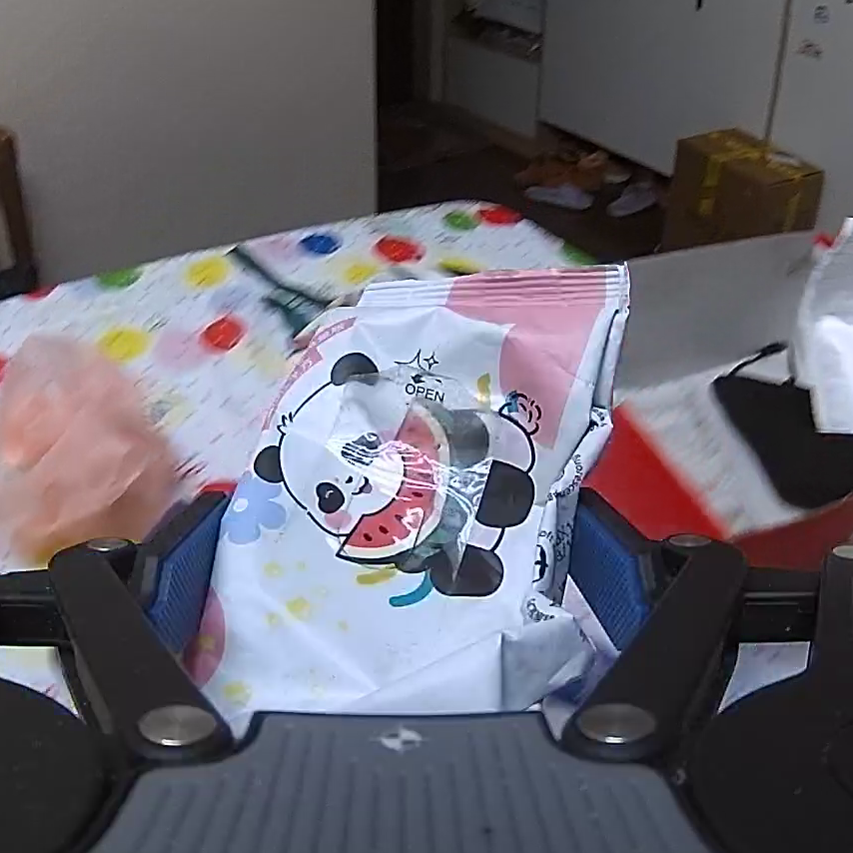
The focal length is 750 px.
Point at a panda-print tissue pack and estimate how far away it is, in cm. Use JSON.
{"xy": [397, 523], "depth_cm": 12.3}
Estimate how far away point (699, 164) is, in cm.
182.3
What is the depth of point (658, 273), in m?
0.450
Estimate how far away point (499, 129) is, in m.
2.921
